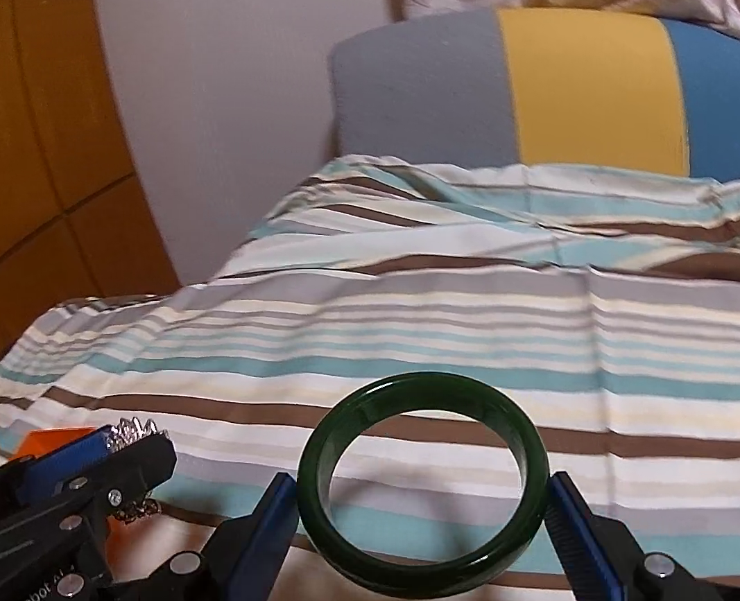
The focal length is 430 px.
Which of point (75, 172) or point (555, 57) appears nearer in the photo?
point (555, 57)

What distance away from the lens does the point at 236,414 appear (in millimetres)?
286

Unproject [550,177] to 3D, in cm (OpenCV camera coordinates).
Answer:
(34.5, -25.6, 76.8)

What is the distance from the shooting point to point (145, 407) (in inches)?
12.37

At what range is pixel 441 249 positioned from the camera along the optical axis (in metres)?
0.47

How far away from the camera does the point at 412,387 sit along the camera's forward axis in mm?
132

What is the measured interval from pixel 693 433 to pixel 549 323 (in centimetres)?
13.5

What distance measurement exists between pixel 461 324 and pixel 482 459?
0.410ft

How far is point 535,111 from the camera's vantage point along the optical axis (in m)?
0.76

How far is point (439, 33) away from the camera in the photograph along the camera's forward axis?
2.546 feet

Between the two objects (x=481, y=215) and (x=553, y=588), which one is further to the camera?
(x=481, y=215)

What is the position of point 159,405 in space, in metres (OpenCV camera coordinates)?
(-0.175, 0.078, 0.313)

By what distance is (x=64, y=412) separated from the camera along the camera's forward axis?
346mm

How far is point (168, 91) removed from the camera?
1.25 metres

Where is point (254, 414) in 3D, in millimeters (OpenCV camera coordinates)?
(-81, 76, 281)

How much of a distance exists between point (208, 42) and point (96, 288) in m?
0.87

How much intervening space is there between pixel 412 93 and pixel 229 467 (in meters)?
0.81

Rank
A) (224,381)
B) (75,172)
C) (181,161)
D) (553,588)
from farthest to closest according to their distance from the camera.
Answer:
(181,161) → (75,172) → (224,381) → (553,588)

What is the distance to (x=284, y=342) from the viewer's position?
0.35 m

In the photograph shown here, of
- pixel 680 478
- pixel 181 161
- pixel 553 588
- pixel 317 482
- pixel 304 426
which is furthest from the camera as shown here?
pixel 181 161

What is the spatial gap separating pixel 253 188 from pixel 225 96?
33.9 centimetres

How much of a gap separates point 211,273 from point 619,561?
5.637ft

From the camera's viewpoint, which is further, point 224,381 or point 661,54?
point 661,54
